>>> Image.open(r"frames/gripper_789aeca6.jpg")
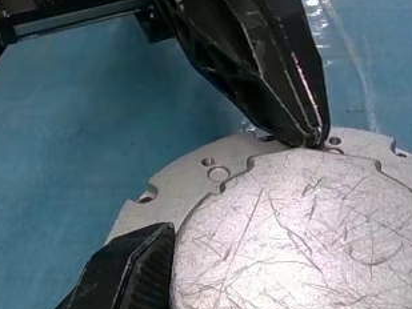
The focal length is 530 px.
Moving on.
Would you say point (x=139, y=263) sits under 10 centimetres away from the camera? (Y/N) Y.
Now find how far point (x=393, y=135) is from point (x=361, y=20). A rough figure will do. 8 centimetres.
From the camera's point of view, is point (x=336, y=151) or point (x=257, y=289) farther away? Point (x=336, y=151).
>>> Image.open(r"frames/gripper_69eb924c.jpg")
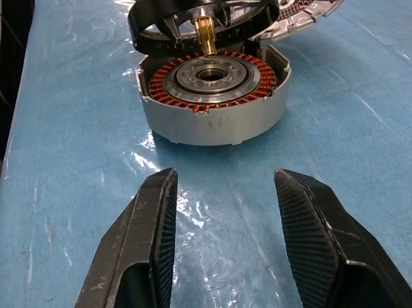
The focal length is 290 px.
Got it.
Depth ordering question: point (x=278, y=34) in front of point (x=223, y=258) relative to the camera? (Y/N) N.
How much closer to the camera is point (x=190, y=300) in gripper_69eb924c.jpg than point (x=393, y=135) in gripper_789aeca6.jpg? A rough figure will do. 5 centimetres.
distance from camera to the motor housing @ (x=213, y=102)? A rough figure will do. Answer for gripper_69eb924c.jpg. 16 centimetres.
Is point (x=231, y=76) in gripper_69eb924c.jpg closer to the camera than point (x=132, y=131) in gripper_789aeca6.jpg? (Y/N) Y.
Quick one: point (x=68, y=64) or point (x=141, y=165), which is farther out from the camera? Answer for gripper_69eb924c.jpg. Point (x=68, y=64).
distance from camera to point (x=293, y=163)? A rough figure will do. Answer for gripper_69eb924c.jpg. 17 centimetres.
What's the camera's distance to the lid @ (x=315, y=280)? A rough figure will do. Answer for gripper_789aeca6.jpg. 9 centimetres.
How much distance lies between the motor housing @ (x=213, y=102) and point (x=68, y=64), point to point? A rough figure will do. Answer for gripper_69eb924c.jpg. 17 centimetres.
